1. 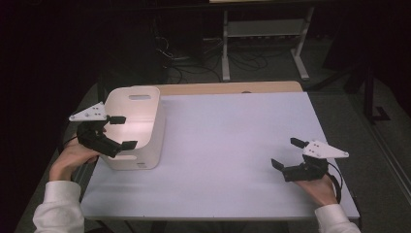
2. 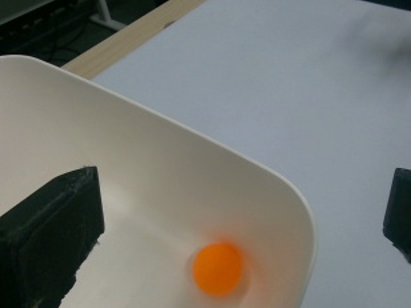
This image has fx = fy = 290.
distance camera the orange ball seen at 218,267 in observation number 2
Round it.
Its depth is about 9 in.
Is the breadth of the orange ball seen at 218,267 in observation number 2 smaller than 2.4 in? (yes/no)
Yes
